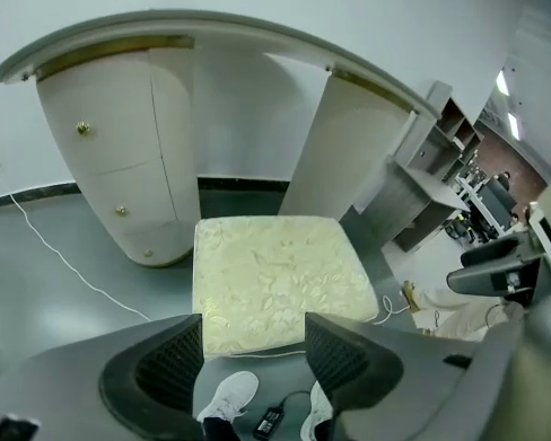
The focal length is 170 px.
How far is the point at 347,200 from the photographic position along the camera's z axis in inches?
23.98

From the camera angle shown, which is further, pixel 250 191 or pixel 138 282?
pixel 250 191

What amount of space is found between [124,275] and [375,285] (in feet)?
3.92

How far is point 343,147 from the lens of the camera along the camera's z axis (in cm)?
48.0

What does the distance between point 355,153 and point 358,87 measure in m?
0.18

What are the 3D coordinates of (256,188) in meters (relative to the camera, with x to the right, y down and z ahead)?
(-0.115, -0.199, 1.059)

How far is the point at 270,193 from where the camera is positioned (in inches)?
42.78

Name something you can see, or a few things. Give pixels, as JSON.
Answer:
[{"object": "stool", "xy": [280, 281]}]

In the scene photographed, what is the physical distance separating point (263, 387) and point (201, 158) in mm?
1025

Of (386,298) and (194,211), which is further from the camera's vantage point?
(386,298)

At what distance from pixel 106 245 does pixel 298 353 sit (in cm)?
92.3

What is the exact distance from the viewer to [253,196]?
1.02 metres

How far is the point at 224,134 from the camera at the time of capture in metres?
0.75

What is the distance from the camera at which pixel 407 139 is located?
924 millimetres

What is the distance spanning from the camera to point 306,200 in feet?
2.17

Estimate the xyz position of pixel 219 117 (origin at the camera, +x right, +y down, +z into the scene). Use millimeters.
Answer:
(-239, -463, 680)

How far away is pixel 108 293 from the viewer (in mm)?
438

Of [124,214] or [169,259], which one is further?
[169,259]
